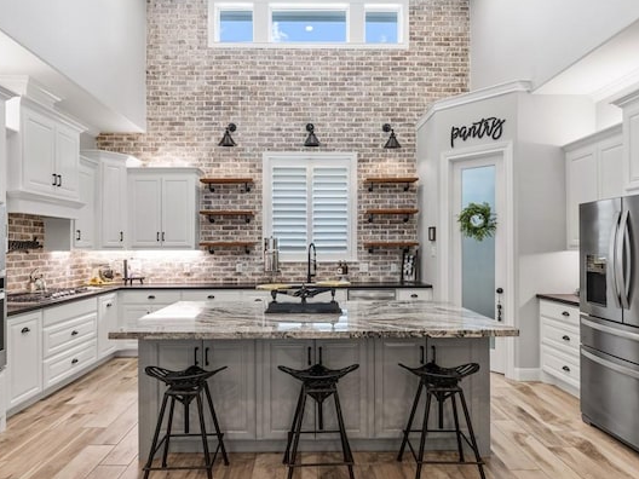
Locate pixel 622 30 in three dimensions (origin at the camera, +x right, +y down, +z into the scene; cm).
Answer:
(232, -160, 364)

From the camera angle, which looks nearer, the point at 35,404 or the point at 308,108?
the point at 35,404

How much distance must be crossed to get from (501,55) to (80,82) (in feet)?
15.7

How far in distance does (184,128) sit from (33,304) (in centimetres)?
326

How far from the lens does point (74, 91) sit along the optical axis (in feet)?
15.8

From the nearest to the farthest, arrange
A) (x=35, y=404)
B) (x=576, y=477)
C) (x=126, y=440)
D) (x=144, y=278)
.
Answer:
(x=576, y=477), (x=126, y=440), (x=35, y=404), (x=144, y=278)

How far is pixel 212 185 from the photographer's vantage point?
6399 mm

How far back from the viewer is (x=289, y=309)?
3330 millimetres

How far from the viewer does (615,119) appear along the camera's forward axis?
15.7 feet

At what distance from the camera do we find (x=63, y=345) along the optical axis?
448 cm

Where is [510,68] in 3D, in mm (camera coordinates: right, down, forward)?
(2216, -1991, 5497)

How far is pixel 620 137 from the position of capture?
4149mm

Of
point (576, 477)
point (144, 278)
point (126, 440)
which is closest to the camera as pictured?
point (576, 477)

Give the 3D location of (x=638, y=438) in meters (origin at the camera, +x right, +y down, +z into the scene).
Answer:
(2.11, 1.32, 3.10)

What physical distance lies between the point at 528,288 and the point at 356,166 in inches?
108

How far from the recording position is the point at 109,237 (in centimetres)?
590

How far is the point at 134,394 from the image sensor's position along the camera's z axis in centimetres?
443

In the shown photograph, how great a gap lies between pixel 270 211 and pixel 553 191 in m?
3.47

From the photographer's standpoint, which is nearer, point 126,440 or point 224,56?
point 126,440

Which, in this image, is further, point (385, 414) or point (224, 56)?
point (224, 56)

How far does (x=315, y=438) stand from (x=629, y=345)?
2.22 meters

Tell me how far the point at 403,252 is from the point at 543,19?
3129mm

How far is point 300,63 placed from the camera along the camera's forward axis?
6486 millimetres
